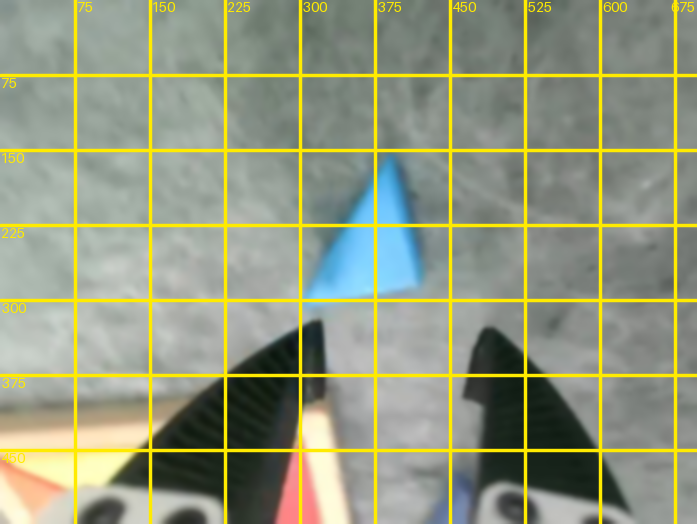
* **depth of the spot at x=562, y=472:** 0.081 meters
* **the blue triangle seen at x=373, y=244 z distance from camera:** 0.129 meters
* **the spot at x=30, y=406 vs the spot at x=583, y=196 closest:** The spot at x=583, y=196
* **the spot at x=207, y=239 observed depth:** 0.134 meters
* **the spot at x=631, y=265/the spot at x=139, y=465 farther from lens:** The spot at x=631, y=265
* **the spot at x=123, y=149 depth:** 0.122 meters
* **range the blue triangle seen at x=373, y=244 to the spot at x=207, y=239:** 0.045 meters
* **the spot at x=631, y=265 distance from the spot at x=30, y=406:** 0.192 meters
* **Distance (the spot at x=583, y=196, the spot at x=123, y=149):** 0.114 meters
